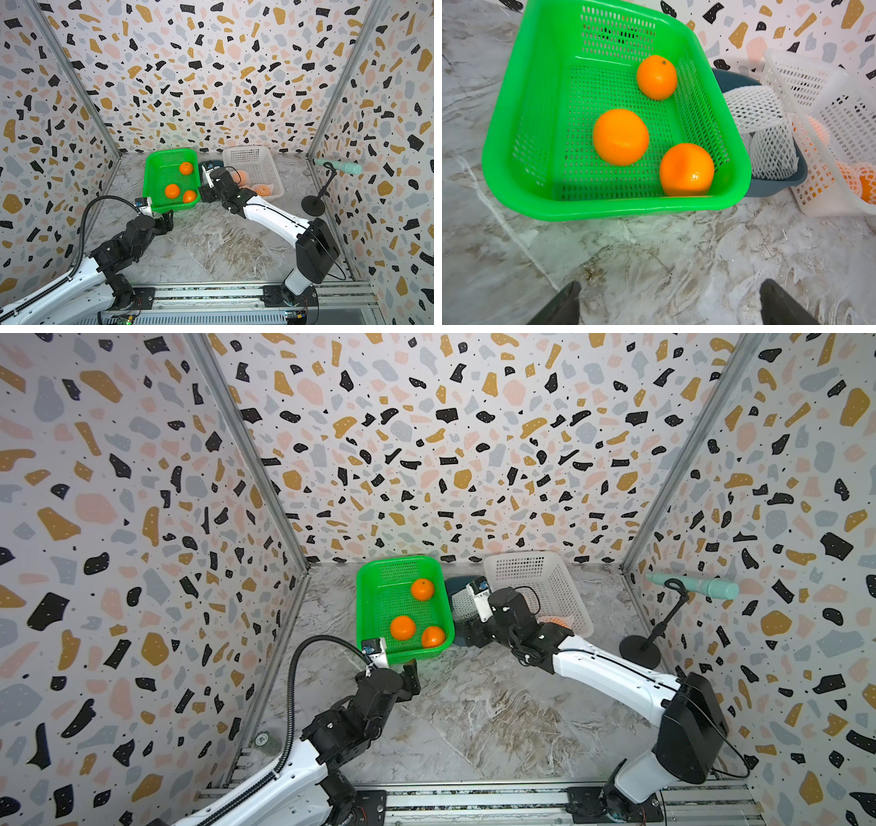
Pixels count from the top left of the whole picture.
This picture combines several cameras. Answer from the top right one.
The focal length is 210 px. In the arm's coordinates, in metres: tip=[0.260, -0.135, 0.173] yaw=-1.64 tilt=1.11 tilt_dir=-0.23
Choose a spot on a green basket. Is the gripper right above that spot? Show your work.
Green basket: at (614, 208)
Spot straight below the gripper: (621, 314)
Error right in the image ≈ -0.026 m
Error up in the image ≈ 0.069 m
Image right, in the arm's axes = (cos(yaw), sin(yaw)) = (cos(-1.64), sin(-1.64)) = (-0.069, -0.998)
Image up, in the arm's axes = (-sin(yaw), cos(yaw)) = (0.998, -0.069)
Move = error right · image right + error up · image up = -0.026 · (-0.069, -0.998) + 0.069 · (0.998, -0.069) = (0.071, 0.021) m
Target = tip + move = (0.260, -0.135) + (0.071, 0.021) = (0.331, -0.114) m
Distance to move = √(0.071² + 0.021²) = 0.074 m
Lined up (within 0.02 m)? 0.074 ≥ 0.02, so no
